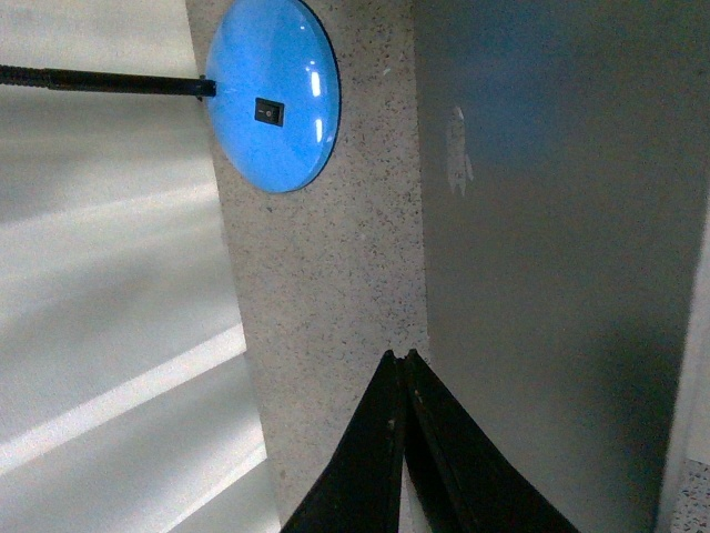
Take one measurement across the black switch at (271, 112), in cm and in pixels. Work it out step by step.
Actual span ≈ 2.0 cm
Edge pixels: (255, 108), (283, 115)
Span in pixels = sqrt((283 - 255)^2 + (115 - 108)^2) = 29 px
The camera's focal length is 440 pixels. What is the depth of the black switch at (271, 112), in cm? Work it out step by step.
Depth = focal length * actual span / span in pixels = 440 * 2.0 / 29 = 30.3 cm
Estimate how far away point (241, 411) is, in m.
0.488
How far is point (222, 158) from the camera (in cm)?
40.6
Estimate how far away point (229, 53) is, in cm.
31.1
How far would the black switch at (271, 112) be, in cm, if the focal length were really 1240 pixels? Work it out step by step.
Depth = focal length * actual span / span in pixels = 1240 * 2.0 / 29 = 85.5 cm
